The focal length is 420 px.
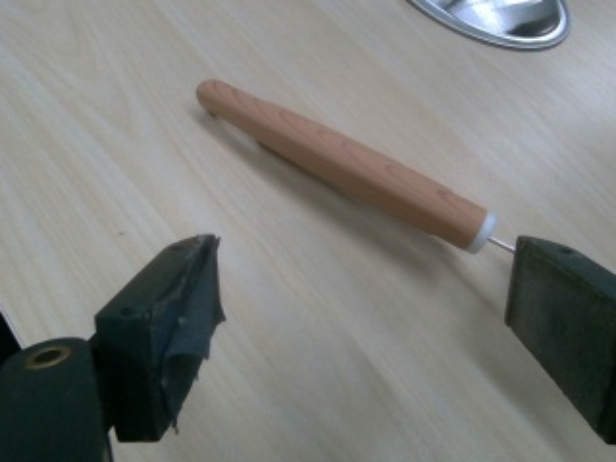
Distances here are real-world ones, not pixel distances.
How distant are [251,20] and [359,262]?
0.458ft

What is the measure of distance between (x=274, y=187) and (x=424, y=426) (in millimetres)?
101

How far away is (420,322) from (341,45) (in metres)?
0.15

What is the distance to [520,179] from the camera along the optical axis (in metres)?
0.20

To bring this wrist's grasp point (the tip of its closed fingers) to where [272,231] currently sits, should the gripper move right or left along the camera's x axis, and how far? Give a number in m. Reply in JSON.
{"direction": "left", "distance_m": 0.027}

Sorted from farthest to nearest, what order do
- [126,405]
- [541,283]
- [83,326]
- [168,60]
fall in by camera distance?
[168,60] > [83,326] > [541,283] > [126,405]

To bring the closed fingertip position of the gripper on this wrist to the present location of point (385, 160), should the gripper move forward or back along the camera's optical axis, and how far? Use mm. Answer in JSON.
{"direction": "forward", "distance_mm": 37}

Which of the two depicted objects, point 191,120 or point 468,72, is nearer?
point 191,120

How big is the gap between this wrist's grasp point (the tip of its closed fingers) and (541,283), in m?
0.04

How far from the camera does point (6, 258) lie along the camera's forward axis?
0.13 m

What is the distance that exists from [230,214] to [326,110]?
0.07 meters

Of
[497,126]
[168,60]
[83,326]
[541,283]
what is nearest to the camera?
[541,283]

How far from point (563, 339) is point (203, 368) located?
0.10 meters

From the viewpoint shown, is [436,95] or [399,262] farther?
[436,95]

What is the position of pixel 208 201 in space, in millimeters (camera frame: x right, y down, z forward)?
(-37, -11, 158)

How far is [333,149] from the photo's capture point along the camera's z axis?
150mm

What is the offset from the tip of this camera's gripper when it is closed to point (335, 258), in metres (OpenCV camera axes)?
(-0.003, 0.004, 0.045)

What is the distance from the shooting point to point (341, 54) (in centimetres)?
21.5

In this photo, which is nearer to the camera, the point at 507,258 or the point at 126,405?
the point at 126,405

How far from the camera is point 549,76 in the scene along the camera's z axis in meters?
0.25

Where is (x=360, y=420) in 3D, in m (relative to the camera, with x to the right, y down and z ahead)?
(0.017, 0.060, 0.131)

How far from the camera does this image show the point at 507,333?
157 mm

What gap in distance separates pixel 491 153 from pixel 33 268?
198 mm

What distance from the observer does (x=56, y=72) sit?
0.17 m

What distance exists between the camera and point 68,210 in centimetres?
14.5

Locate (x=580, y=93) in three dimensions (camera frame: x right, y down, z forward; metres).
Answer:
(0.167, -0.084, 0.248)

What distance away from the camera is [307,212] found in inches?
6.48
